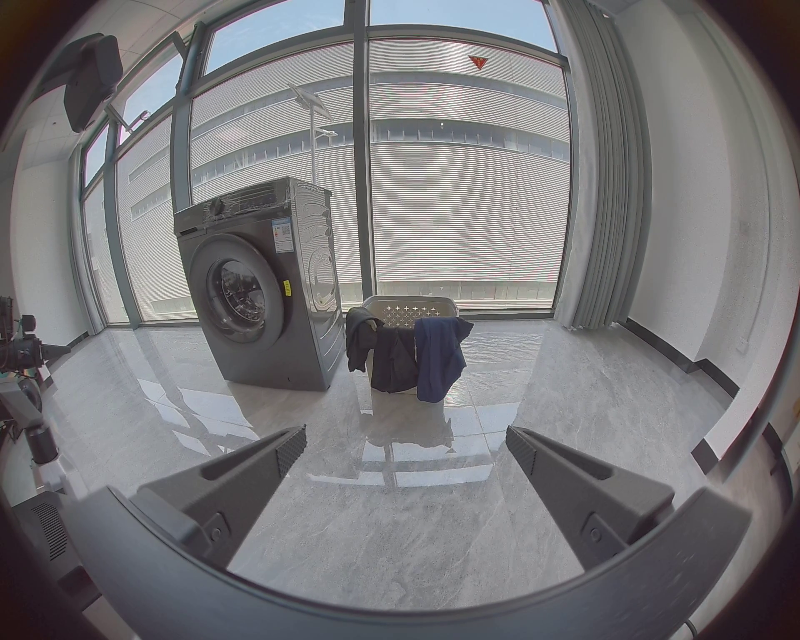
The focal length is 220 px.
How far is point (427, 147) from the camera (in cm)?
112.3
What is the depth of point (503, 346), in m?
1.212
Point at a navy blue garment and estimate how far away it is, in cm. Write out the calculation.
Location: (440, 358)
Edge pixels: (443, 317), (443, 398)
Span in pixels = 398 - 317 = 81 px
Physical span ~ 28.6 cm
Distance from the camera = focal length * physical span / span in pixels = 220 * 28.6 / 81 = 77.7 cm
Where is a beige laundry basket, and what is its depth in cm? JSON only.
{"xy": [396, 310], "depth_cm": 99.8}
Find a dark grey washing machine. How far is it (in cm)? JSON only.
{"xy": [256, 247], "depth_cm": 63.1}
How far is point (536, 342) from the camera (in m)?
1.228
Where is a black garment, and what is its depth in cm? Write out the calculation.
Location: (393, 358)
Edge pixels: (373, 358), (415, 362)
Span in pixels = sqrt((415 - 373)**2 + (362 - 358)**2) = 42 px
Physical span ~ 15.5 cm
Distance from the camera = focal length * physical span / span in pixels = 220 * 15.5 / 42 = 81.2 cm
